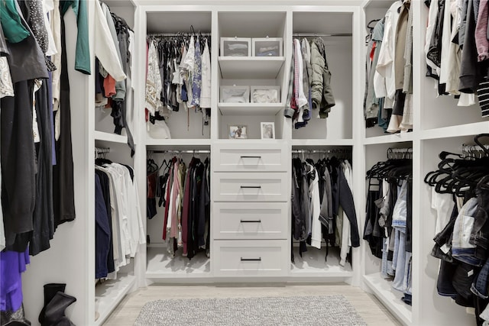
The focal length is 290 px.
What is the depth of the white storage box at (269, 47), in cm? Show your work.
Edge pixels: (251, 47), (282, 47)
Physical size ≈ 25.7 cm
Apparent size = 282 − 251 = 31 px
Depth = focal length × physical size / apparent size = 290 × 25.7 / 31 = 240.4 cm
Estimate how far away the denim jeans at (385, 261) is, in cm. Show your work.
Edge pixels: (384, 238), (388, 278)
Physical size ≈ 28.8 cm
Apparent size = √((388 − 384)² + (278 − 238)²) = 40 px
Depth = focal length × physical size / apparent size = 290 × 28.8 / 40 = 208.8 cm
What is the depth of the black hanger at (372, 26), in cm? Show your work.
Edge pixels: (379, 18), (369, 32)
Physical size ≈ 14.3 cm
Apparent size = √((379 − 369)² + (32 − 18)²) = 17 px
Depth = focal length × physical size / apparent size = 290 × 14.3 / 17 = 243.9 cm
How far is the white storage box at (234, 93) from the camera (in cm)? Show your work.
Edge pixels: (220, 94), (249, 94)
Physical size ≈ 26.3 cm
Apparent size = 249 − 220 = 29 px
Depth = focal length × physical size / apparent size = 290 × 26.3 / 29 = 263.0 cm
